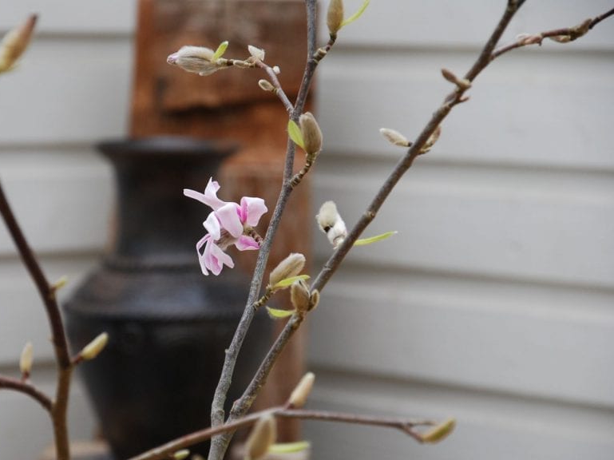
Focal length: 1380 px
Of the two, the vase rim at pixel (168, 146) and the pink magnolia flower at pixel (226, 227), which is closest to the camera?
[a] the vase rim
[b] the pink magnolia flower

b

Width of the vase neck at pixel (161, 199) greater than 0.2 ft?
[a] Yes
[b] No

a

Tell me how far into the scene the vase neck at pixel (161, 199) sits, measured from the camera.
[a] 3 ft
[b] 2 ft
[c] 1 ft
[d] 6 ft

d

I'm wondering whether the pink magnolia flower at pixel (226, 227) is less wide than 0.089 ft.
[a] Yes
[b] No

b

